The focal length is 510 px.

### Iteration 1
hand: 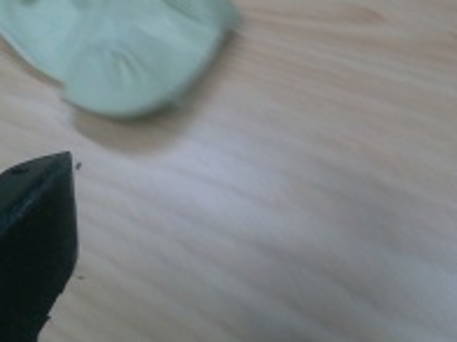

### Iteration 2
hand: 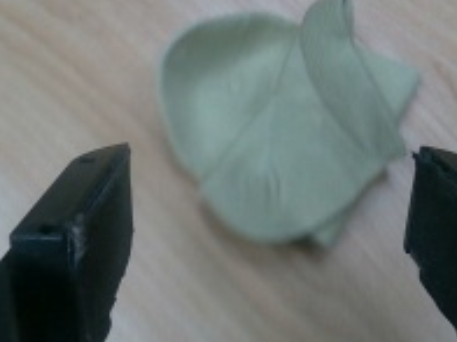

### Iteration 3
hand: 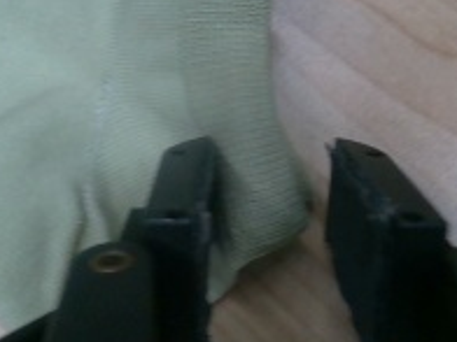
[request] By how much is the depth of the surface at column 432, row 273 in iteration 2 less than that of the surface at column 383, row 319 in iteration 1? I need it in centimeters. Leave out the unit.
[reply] 5.8
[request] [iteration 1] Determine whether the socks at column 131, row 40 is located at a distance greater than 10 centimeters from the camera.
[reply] Yes
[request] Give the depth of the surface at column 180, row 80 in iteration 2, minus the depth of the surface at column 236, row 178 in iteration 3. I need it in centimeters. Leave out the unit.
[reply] 10.4
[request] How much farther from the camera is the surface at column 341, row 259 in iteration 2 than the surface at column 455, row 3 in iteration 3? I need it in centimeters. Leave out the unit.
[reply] 5.7
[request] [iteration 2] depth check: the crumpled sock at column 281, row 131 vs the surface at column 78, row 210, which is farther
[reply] crumpled sock at column 281, row 131
